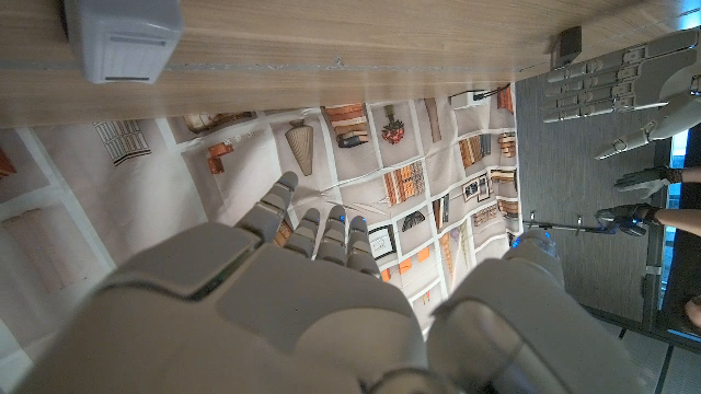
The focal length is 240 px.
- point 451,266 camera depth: 1002 millimetres
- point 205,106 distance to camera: 459 millimetres
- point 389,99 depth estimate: 737 millimetres
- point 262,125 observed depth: 574 millimetres
